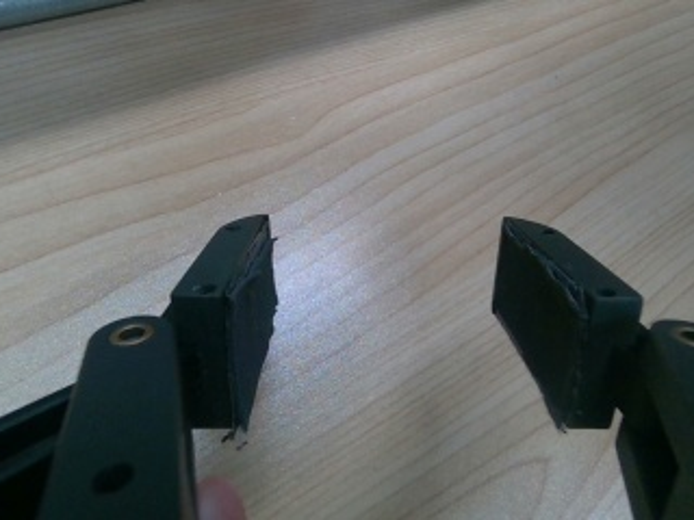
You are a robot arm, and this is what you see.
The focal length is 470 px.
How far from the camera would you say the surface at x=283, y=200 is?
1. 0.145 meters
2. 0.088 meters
1.
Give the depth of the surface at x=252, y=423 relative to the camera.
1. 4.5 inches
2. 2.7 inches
1.
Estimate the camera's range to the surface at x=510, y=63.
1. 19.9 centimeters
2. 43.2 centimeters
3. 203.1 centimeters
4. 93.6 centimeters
1.
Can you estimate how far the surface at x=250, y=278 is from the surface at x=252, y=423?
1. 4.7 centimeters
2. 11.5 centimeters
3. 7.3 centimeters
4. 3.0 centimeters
1.
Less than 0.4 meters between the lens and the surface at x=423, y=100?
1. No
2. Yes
2.
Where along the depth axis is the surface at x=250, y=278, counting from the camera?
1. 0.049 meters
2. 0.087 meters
2.
